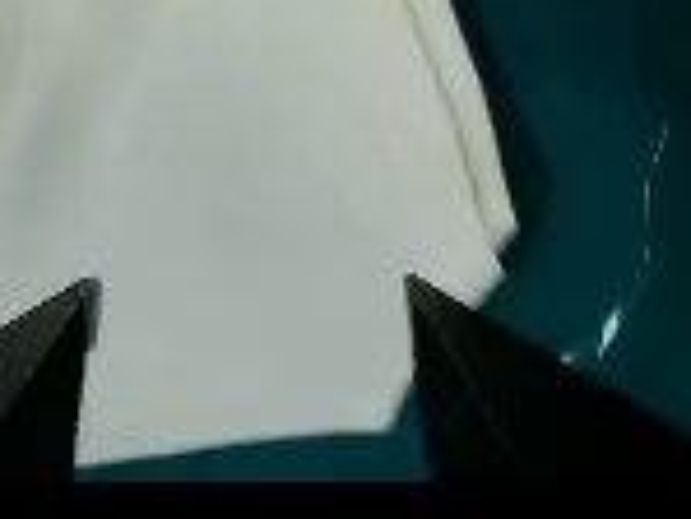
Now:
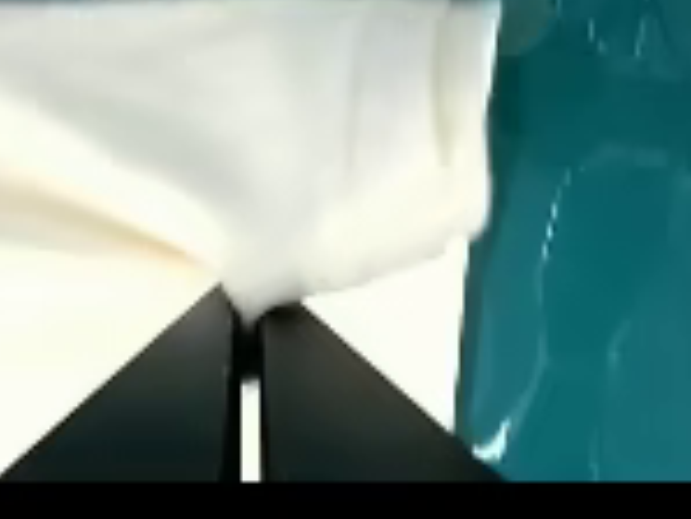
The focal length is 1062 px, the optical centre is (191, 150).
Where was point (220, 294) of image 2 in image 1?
on the gripper
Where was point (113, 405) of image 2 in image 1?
on the gripper
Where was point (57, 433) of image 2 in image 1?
on the gripper
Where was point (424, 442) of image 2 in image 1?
on the gripper
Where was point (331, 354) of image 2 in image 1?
on the gripper
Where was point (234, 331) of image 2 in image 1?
on the gripper
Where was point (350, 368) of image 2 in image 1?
on the gripper
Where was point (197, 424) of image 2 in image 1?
on the gripper
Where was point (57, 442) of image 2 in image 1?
on the gripper
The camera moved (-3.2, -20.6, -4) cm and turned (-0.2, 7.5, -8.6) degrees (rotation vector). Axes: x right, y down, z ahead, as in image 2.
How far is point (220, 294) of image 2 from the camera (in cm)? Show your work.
Match in image 1: it moves with the camera, so can't triangulate
Depth ≈ 15.8 cm
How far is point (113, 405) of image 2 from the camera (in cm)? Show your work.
Match in image 1: it moves with the camera, so can't triangulate
Depth ≈ 12.0 cm
